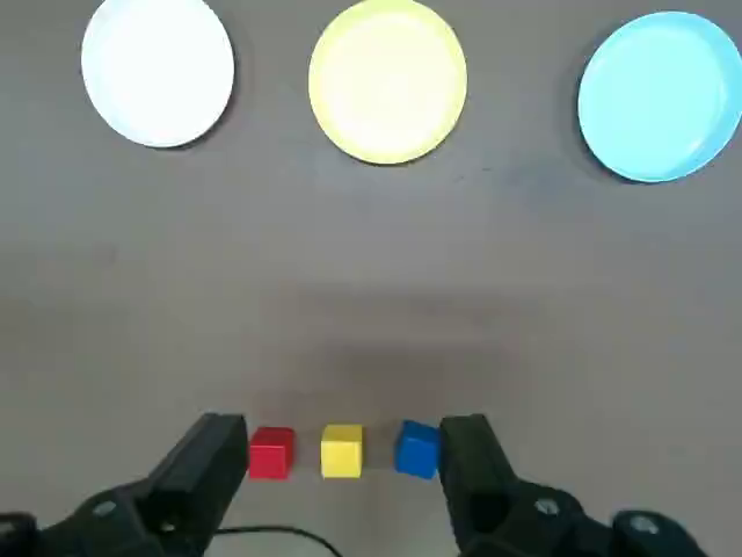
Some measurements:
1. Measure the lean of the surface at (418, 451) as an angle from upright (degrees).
88°
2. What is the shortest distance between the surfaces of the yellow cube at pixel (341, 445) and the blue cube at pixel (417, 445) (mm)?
41 mm
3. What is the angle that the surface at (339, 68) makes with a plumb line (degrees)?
80°
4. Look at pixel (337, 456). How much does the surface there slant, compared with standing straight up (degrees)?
89°
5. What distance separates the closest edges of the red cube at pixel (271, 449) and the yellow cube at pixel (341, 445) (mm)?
40 mm
